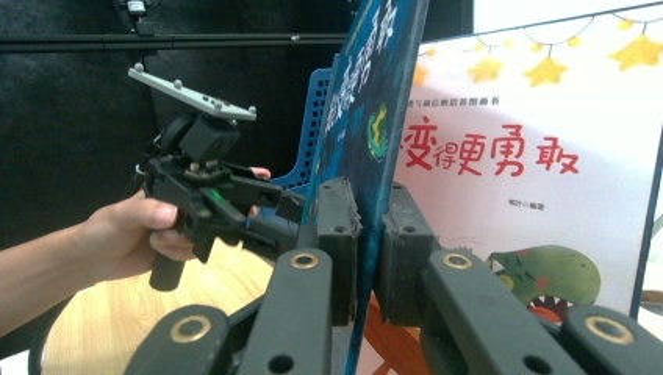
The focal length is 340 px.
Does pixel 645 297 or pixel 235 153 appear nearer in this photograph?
pixel 645 297

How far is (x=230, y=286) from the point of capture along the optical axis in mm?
454

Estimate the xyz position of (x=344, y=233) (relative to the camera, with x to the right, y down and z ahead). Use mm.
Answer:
(3, 11, 83)

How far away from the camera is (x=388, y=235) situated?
8.2cm

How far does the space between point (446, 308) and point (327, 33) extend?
4.832ft

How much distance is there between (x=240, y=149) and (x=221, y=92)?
0.226m

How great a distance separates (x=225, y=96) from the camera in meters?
1.299

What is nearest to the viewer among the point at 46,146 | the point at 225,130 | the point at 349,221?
the point at 349,221

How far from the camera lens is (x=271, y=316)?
0.057 metres

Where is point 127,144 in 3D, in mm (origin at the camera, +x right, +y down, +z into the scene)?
(-679, -143, 1129)

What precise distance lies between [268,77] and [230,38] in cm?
22.8

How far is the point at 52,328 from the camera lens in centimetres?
40.3

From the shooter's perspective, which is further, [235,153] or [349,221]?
[235,153]

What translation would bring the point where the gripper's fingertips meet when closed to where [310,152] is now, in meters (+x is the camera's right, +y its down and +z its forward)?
(-0.048, -0.074, 0.545)

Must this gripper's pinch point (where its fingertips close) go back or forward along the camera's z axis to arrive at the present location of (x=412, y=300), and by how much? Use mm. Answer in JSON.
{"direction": "back", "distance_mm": 30}

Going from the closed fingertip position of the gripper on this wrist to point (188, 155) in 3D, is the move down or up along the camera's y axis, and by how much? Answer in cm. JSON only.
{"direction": "up", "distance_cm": 3.0}

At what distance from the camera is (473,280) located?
6.7 cm

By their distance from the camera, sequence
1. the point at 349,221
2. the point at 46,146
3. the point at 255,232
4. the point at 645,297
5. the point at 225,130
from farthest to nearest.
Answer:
the point at 46,146 → the point at 645,297 → the point at 225,130 → the point at 255,232 → the point at 349,221

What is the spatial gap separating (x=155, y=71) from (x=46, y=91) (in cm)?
30.8

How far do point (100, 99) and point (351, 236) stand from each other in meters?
1.261

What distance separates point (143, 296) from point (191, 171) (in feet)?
0.965

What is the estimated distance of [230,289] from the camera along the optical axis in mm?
446

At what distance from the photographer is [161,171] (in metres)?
0.240

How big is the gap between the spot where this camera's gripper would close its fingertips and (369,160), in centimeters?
1.6

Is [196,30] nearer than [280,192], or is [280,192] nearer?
[280,192]

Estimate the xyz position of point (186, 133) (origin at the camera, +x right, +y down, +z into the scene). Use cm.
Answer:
(-10.5, -3.9, 24.8)

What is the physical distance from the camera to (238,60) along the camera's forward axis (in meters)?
1.304
